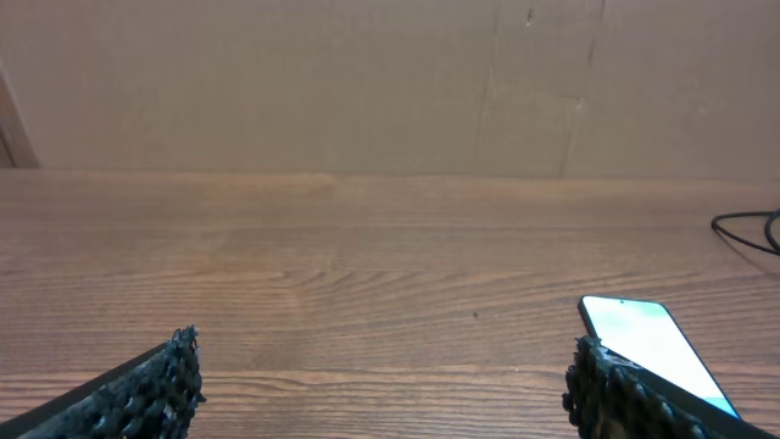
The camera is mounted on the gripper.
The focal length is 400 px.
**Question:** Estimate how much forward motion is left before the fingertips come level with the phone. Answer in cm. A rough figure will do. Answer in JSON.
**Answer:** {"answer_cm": 19}

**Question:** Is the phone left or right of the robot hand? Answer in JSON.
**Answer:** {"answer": "right"}

